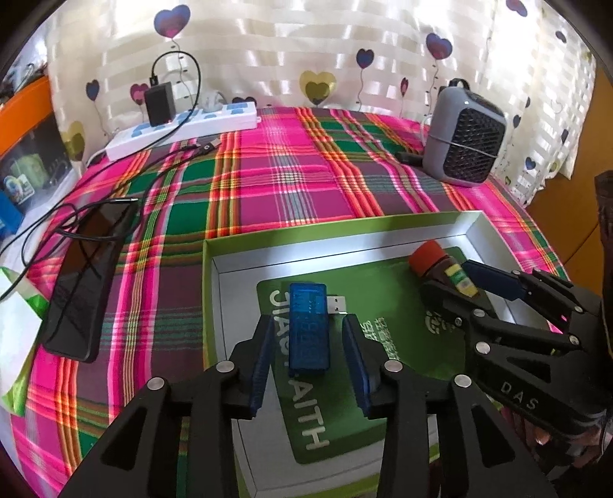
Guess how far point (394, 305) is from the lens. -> Roughly 15.1 cm
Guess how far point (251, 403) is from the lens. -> Roughly 6.4 cm
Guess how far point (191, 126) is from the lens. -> Roughly 27.4 cm
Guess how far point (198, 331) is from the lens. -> Roughly 13.1 cm
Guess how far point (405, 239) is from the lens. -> Roughly 17.9 cm
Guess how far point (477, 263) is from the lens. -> Roughly 14.4 cm
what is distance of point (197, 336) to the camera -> Roughly 12.9 cm
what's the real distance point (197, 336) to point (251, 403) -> Roughly 8.1 cm
